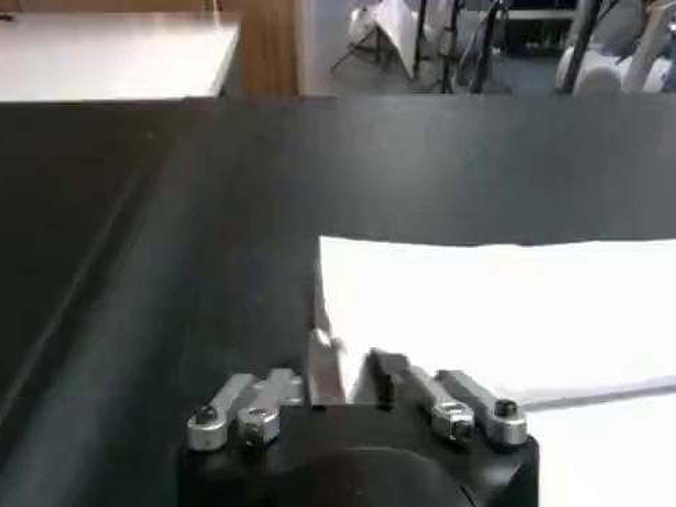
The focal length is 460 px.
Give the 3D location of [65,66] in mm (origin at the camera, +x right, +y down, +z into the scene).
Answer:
(-463, -316, 747)

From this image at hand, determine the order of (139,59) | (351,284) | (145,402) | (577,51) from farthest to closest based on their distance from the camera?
1. (577,51)
2. (139,59)
3. (351,284)
4. (145,402)

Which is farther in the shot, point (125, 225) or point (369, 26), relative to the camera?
point (369, 26)

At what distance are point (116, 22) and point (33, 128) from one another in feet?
2.12

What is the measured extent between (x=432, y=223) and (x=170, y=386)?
0.781 ft

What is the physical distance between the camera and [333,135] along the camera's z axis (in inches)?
20.21

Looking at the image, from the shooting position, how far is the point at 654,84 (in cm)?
281.8

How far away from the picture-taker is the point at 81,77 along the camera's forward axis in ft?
2.31

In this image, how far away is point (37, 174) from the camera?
1.437 feet

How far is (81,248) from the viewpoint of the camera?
1.145 ft

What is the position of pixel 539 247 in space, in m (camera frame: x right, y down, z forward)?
(0.154, -0.005, 0.355)

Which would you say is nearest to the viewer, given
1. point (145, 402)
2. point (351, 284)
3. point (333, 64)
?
point (145, 402)

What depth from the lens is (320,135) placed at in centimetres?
51.3

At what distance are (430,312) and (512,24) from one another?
4460mm

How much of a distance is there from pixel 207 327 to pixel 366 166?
245mm

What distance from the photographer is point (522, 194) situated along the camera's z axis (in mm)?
420

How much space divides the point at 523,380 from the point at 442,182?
0.786 feet

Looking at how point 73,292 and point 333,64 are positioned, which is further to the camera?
point 333,64

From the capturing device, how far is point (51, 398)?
0.25 meters

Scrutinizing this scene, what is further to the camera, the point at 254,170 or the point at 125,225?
the point at 254,170

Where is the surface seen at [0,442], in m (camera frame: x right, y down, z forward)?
(-0.174, 0.097, 0.225)

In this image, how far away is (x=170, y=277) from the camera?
1.066ft
